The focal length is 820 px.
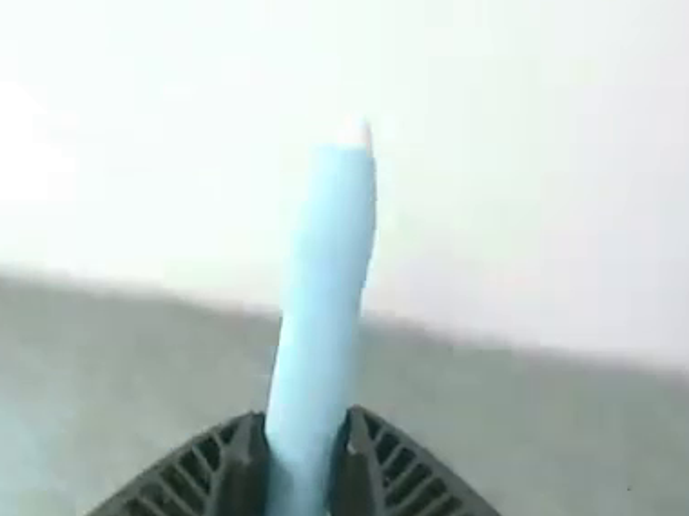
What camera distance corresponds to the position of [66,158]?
52.9 centimetres

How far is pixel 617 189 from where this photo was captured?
433 mm

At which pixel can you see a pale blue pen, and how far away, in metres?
[316,324], 0.122 metres

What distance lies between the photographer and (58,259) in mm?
600

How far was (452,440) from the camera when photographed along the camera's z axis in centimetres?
45.6

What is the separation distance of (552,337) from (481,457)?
0.098 m

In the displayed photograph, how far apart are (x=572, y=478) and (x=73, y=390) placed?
0.314m

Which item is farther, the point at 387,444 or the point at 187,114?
the point at 187,114

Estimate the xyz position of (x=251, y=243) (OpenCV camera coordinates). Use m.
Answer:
(-0.060, -0.009, 0.528)

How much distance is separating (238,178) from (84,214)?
5.10 inches

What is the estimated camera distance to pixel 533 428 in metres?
0.456

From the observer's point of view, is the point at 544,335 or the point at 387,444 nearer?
the point at 387,444

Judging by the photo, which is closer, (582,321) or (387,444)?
(387,444)

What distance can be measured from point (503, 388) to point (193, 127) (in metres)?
0.239

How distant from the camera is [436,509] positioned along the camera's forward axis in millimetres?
104

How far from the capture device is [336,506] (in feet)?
0.404

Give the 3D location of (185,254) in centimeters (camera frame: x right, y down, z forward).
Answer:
(-10.7, -0.2, 55.2)

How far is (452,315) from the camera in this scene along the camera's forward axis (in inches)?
20.28
